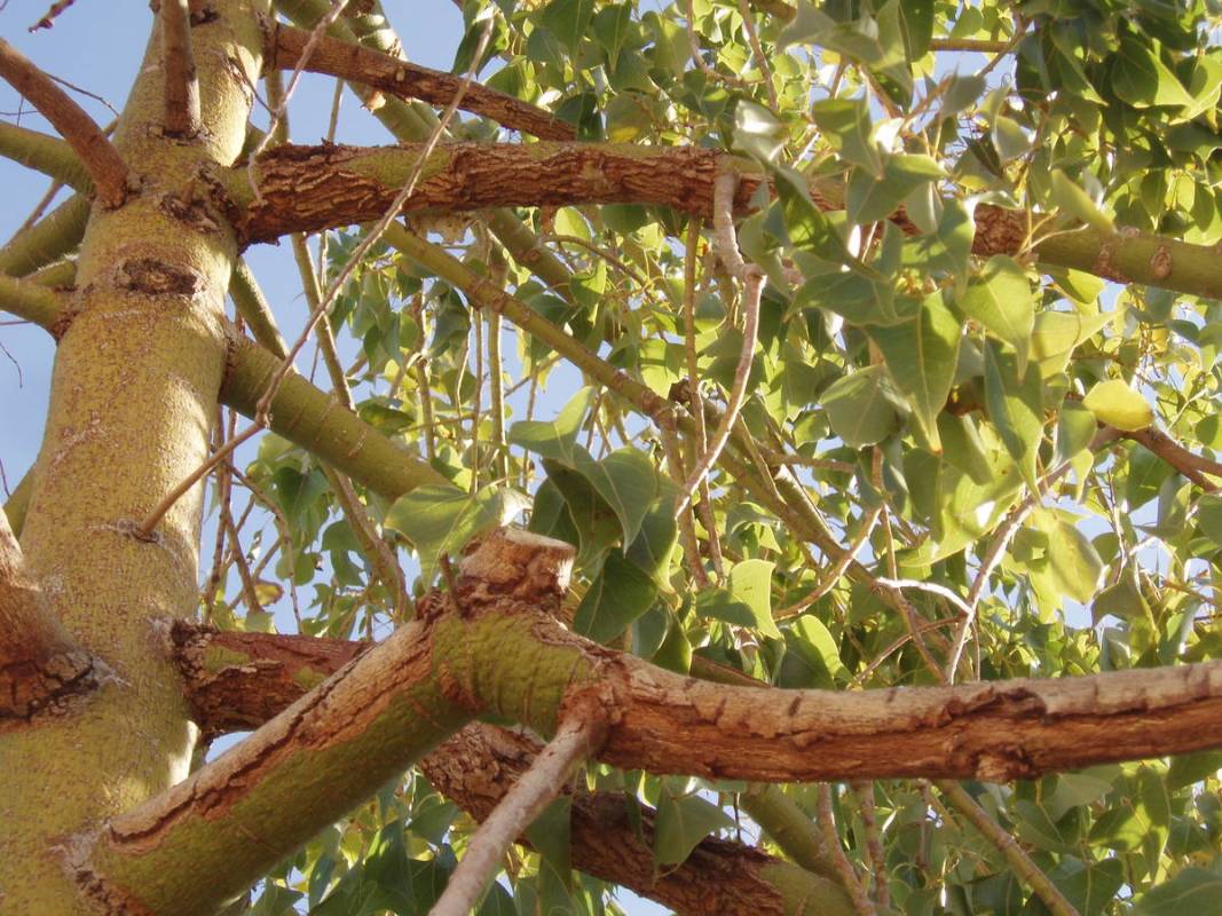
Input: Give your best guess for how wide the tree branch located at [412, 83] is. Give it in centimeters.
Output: 2.6 cm.
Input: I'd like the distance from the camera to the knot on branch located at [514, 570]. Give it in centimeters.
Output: 95.8 cm.
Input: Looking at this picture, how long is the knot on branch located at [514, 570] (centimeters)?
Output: 5.6 cm.
